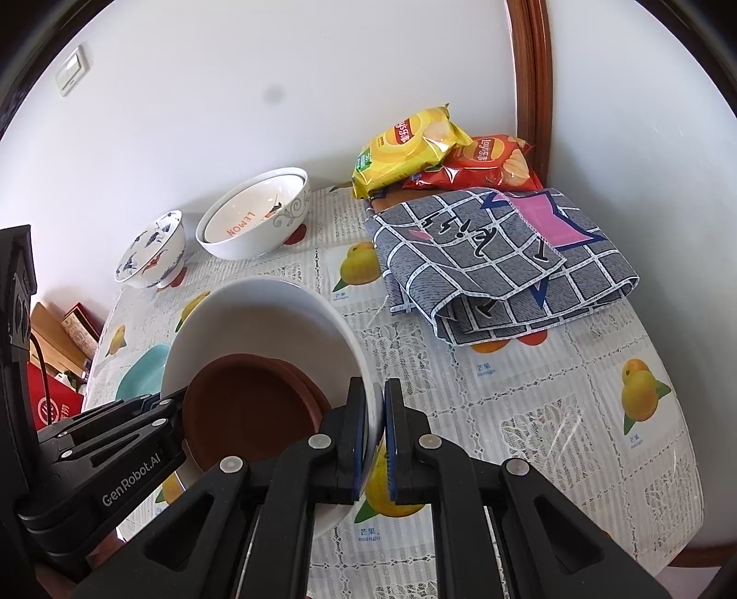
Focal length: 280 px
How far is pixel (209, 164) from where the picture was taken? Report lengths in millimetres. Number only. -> 412
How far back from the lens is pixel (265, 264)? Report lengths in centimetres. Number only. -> 37.2
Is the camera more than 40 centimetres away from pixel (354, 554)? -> no
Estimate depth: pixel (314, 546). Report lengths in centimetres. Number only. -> 17.1
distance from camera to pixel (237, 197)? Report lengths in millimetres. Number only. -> 434
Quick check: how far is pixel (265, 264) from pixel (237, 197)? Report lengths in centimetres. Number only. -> 17.8
